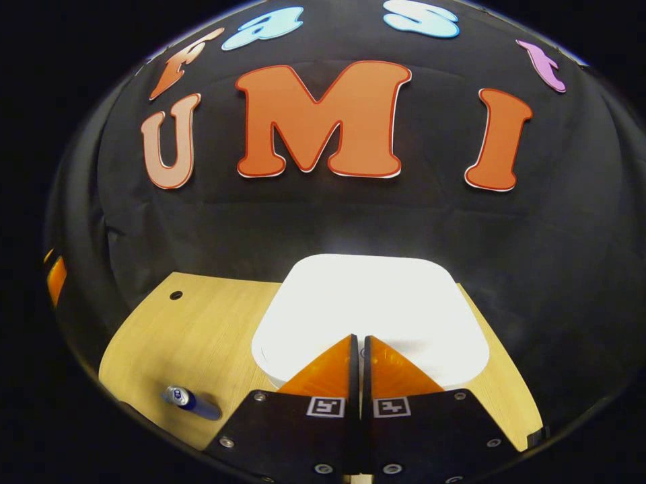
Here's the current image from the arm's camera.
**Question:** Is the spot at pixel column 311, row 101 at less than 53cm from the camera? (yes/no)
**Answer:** Yes.

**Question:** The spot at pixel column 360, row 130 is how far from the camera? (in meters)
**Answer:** 0.389m.

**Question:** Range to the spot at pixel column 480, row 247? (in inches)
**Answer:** 18.8in.

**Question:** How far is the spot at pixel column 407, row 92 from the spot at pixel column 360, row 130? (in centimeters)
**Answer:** 14.7cm.

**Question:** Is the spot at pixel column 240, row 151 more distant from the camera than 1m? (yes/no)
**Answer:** No.

